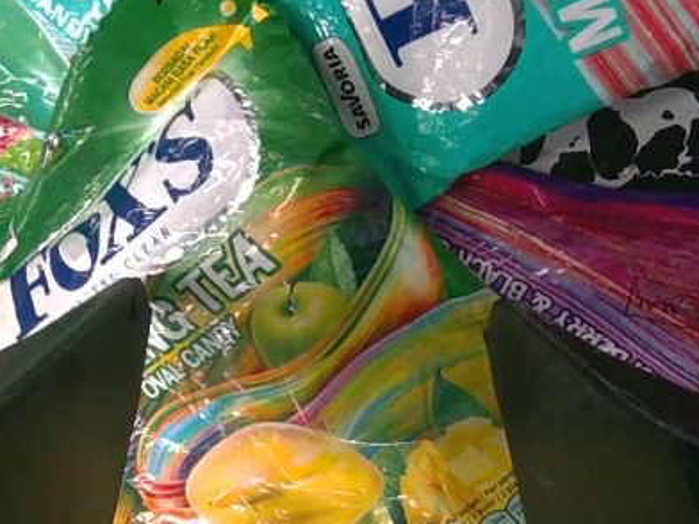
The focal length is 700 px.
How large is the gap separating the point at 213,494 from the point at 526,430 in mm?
78

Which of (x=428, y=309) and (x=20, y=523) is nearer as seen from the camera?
(x=20, y=523)

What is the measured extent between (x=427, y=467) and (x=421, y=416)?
0.47 inches

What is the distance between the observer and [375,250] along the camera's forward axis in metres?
0.141

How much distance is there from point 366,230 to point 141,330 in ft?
0.167

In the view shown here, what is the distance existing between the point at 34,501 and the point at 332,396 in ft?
0.218

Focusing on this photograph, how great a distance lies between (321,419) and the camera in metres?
0.149

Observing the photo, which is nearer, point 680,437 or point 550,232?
point 680,437

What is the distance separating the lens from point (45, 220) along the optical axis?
16.4 centimetres

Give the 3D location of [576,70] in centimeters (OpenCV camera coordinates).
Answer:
(4.3, -3.6, 13.2)

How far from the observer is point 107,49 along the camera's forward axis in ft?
0.465

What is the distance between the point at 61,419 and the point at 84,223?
6.9cm

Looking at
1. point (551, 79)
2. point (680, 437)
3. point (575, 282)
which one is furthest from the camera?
point (575, 282)

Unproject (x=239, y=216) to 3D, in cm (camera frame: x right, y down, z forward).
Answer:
(-2.2, -0.9, 14.1)

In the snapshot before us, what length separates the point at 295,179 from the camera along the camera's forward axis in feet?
0.449

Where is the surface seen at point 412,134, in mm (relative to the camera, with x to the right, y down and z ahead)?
(13, -27, 149)

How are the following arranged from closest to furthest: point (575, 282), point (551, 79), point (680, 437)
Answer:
point (680, 437) < point (551, 79) < point (575, 282)

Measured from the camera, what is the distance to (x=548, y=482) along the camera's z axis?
4.44 inches

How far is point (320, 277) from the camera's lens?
0.140 m

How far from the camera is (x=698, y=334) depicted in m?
0.153

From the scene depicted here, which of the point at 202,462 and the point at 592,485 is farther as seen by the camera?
the point at 202,462

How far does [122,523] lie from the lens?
0.176 m

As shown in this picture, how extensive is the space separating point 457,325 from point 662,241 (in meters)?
0.048
